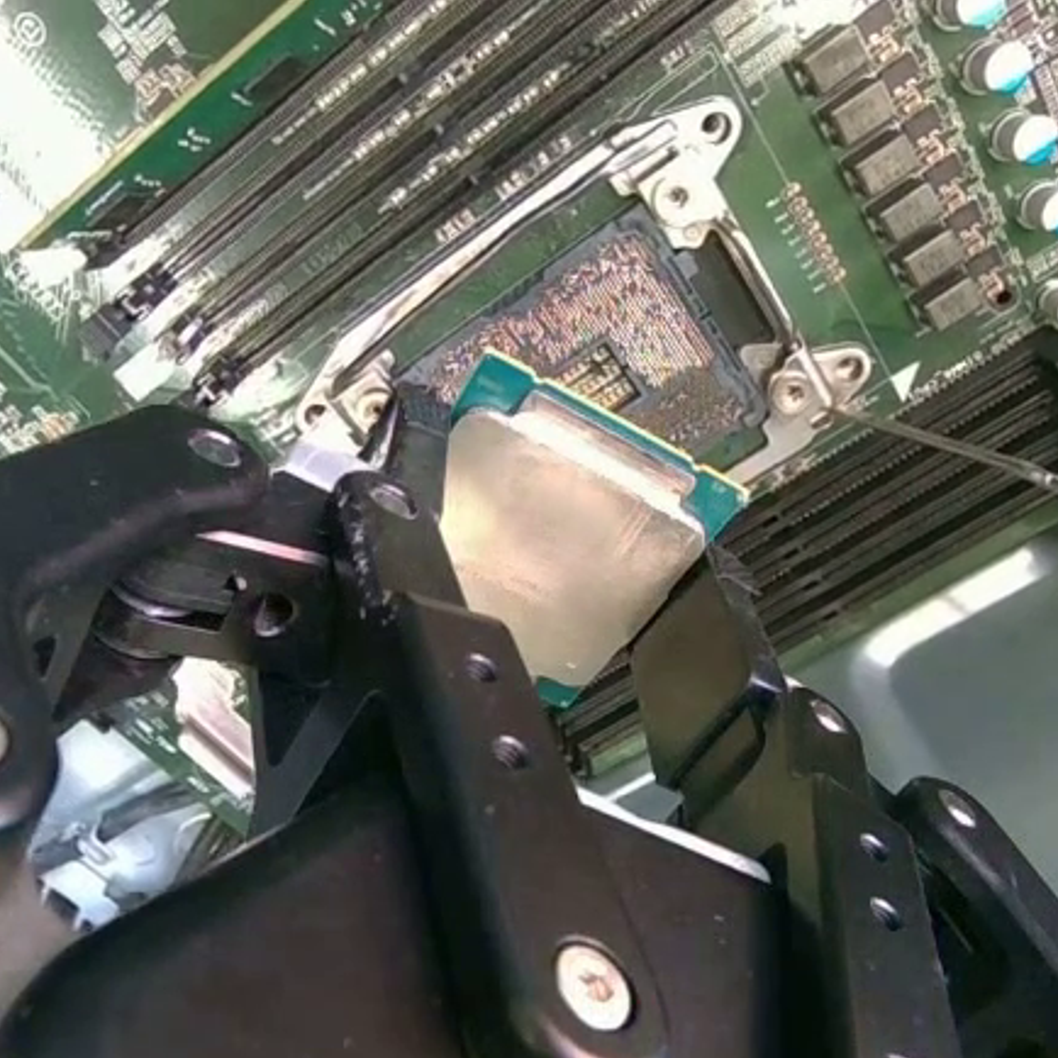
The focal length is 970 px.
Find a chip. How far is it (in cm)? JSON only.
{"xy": [866, 110], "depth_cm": 16.7}
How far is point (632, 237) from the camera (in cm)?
18.1
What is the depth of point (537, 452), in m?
0.136
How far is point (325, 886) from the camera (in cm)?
6.7
